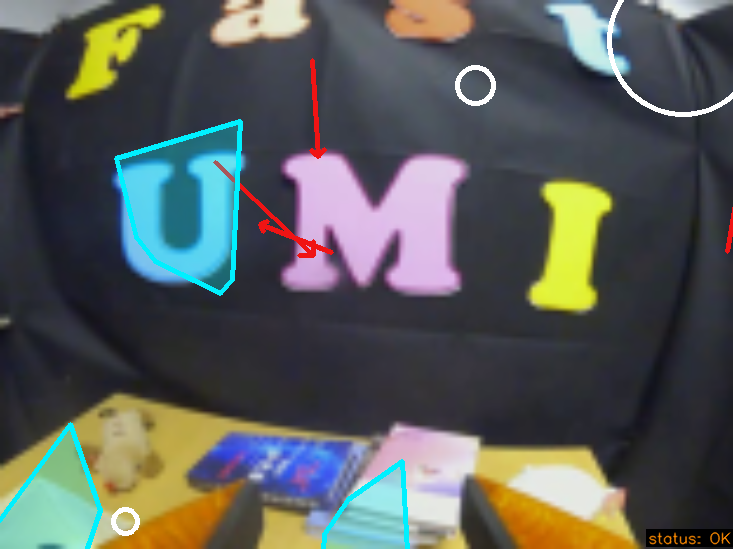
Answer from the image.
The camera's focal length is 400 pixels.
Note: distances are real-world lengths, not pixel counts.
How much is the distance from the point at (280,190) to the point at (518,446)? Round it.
0.87 m
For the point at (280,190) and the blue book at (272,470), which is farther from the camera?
the point at (280,190)
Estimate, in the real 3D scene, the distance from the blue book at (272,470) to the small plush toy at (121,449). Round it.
0.30 m
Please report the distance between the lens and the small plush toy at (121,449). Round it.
0.57 m
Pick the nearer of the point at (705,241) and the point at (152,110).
the point at (705,241)
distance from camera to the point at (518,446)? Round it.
0.84 m
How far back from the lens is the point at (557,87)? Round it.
0.72 m
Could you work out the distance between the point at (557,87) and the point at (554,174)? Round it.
0.24 m
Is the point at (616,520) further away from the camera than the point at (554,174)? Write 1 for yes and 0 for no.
0
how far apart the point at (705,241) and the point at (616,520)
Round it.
0.72 m
